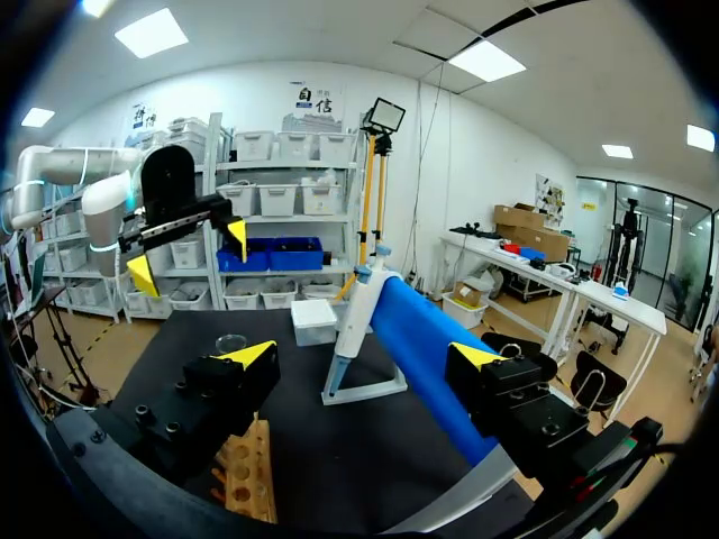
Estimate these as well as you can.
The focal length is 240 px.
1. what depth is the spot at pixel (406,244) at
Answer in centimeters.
Roughly 263.4 centimeters.
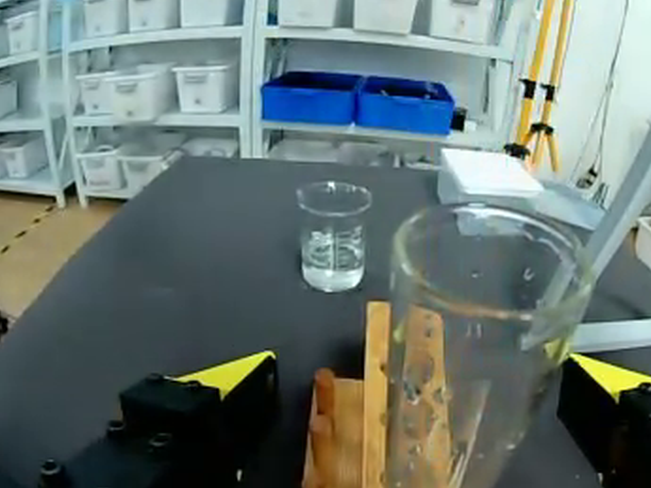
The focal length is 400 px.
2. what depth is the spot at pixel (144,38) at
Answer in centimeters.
Roughly 161.5 centimeters.
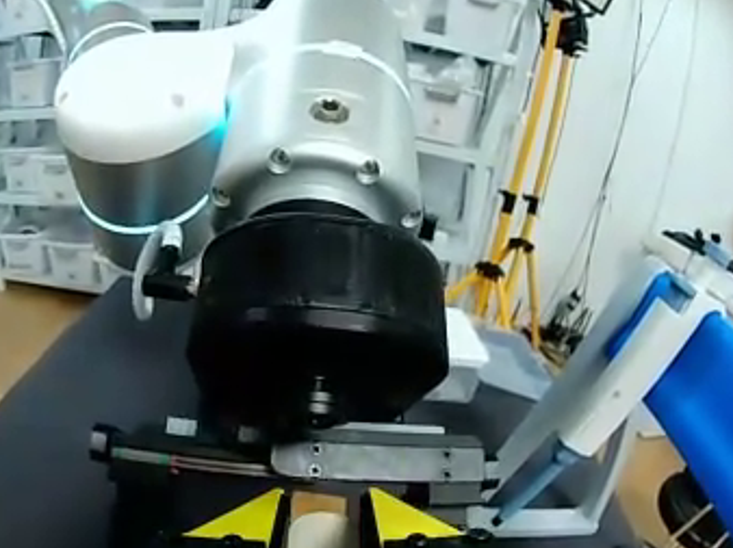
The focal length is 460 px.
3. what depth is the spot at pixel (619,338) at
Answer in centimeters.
Roughly 26.4 centimeters.
